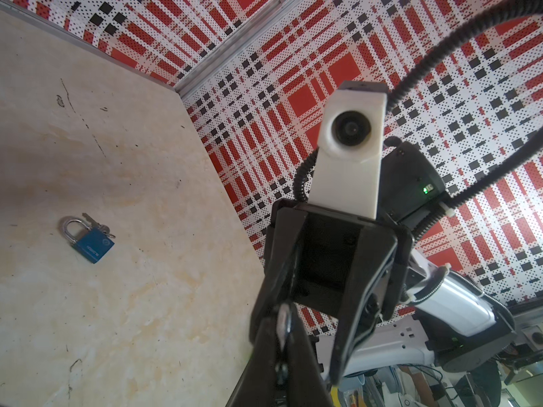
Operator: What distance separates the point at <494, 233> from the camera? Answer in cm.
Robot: Approximately 58.7 cm.
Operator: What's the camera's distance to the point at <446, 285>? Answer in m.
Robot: About 0.296 m.
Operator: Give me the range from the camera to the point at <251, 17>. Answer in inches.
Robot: Close to 26.6 in.
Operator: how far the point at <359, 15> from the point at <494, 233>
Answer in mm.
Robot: About 665 mm, straight-line.
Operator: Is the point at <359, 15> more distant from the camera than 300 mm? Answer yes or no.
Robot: yes
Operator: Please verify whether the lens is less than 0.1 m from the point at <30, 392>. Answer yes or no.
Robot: no
